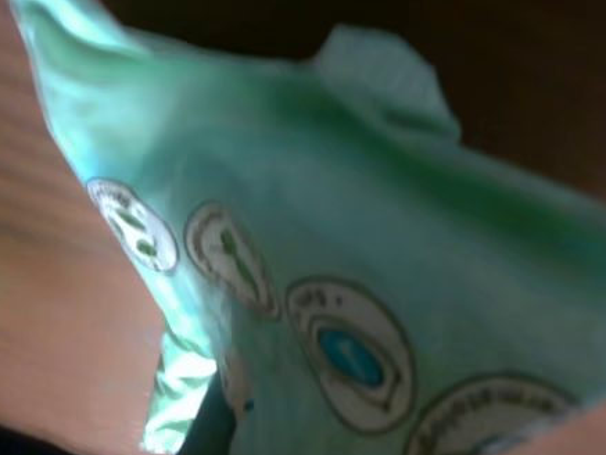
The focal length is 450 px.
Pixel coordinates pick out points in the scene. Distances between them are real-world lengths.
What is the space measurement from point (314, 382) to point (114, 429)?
0.539 feet

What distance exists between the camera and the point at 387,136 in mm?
61

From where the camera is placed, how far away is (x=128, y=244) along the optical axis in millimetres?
91

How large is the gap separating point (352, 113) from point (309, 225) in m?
0.016

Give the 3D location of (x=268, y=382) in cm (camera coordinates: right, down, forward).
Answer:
(-0.5, 2.4, 6.9)

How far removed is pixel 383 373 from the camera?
6.2 centimetres

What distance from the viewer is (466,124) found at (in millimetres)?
63

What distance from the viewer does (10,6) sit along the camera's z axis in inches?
2.42

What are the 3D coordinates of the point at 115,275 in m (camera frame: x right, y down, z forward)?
(-0.045, 0.011, 0.105)

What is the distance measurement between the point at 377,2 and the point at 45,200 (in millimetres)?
76

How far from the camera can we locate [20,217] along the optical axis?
0.096 meters

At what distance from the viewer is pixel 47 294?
0.385ft

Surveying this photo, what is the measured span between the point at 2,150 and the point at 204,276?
0.047 metres

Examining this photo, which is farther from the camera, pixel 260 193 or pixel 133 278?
pixel 133 278

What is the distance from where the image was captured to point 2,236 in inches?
4.02

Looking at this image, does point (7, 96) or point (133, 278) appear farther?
point (133, 278)

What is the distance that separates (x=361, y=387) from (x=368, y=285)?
1.4cm

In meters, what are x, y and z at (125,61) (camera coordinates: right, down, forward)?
(-0.026, -0.025, 0.065)

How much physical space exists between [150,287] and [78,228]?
21 mm

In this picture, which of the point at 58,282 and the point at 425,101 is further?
the point at 58,282

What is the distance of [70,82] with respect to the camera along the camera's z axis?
0.068 meters
